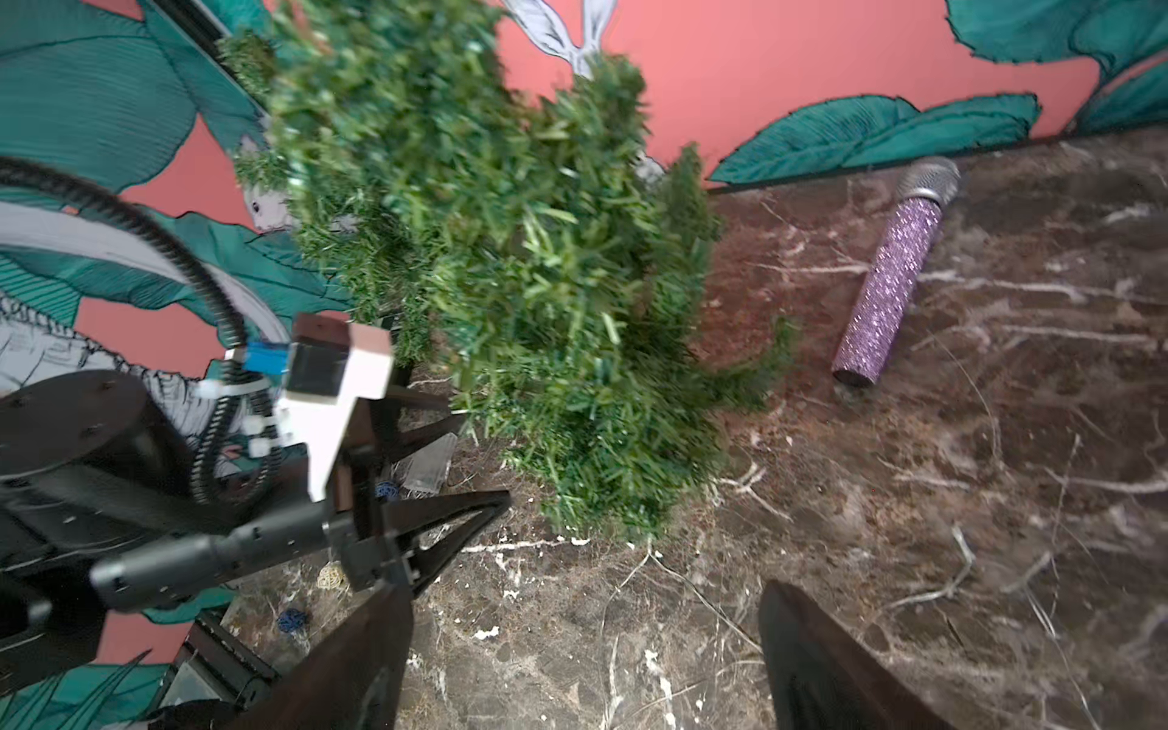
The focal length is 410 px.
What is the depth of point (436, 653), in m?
0.452
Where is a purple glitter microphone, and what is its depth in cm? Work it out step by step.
Location: (926, 191)
Endpoints: (845, 383), (940, 157)
Span in the image = sqrt((940 - 845)^2 + (383 - 157)^2) = 245 px
True span: about 23.3 cm
Depth = focal length * true span / span in the image = 410 * 23.3 / 245 = 39.0 cm
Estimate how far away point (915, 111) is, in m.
0.458
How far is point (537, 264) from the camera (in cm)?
17.4
